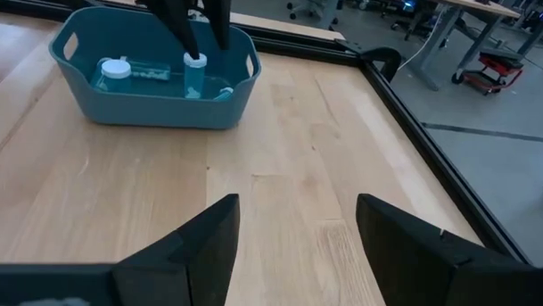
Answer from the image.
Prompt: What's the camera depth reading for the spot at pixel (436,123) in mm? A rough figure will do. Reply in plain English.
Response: The photo places the spot at pixel (436,123) at a depth of 2331 mm.

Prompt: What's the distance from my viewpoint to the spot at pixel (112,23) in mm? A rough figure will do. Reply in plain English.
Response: Measured from the camera, the spot at pixel (112,23) is 350 mm away.

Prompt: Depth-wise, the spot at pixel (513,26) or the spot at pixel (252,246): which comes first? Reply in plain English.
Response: Comparing the spot at pixel (513,26) and the spot at pixel (252,246), the smaller distance from the camera belongs to the spot at pixel (252,246).

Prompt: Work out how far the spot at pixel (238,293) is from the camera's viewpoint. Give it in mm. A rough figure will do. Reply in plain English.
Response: The z-distance from the camera to the spot at pixel (238,293) is 219 mm.

